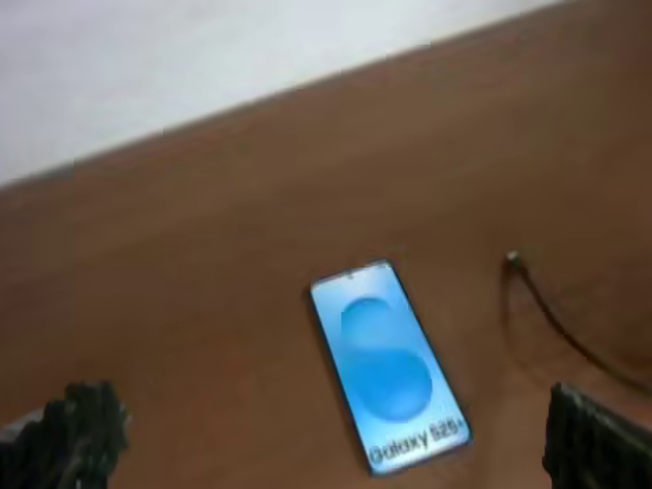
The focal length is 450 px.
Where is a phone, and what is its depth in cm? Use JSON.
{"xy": [411, 424], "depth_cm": 31.7}
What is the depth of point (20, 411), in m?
0.351
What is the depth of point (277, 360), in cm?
35.9
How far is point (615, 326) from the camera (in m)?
0.352
